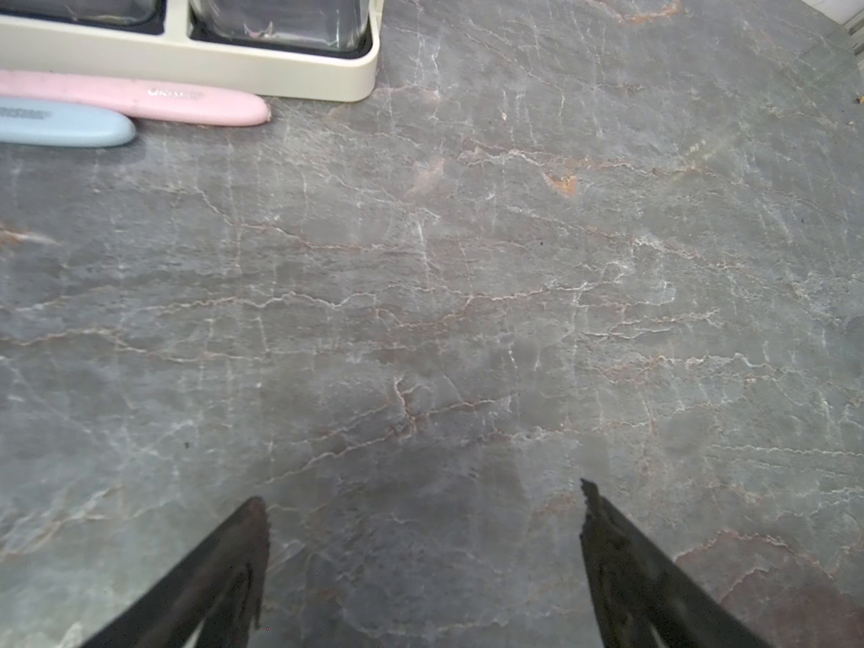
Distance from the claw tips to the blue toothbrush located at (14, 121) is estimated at 7.2 inches.
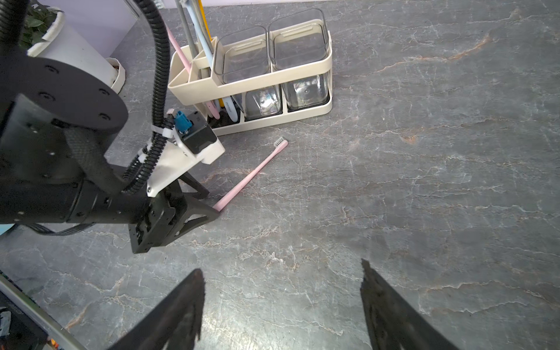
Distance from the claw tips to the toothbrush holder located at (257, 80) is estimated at 9.5 inches.
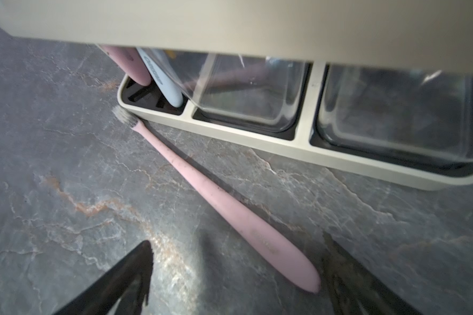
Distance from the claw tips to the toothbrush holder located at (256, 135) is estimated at 2.4 inches.
